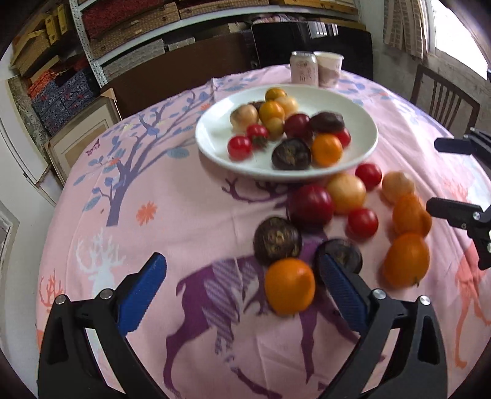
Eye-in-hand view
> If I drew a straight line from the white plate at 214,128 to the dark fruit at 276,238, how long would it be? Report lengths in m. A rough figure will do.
0.20 m
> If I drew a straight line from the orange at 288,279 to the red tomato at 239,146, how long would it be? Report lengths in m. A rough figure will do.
0.15 m
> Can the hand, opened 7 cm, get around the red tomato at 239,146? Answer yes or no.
yes
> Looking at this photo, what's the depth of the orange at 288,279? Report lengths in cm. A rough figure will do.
11 cm
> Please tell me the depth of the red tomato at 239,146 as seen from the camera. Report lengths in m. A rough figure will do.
0.21 m
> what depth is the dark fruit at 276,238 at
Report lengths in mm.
143 mm
